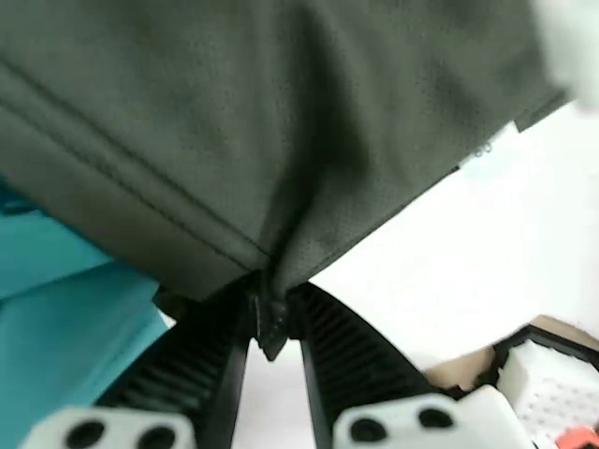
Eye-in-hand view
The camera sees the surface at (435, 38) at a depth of 111 millimetres.
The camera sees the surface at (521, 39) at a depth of 114 millimetres.
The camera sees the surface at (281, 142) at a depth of 123 millimetres.
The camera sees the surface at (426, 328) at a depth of 182 millimetres.
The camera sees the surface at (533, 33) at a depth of 114 millimetres.
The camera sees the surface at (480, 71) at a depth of 115 millimetres.
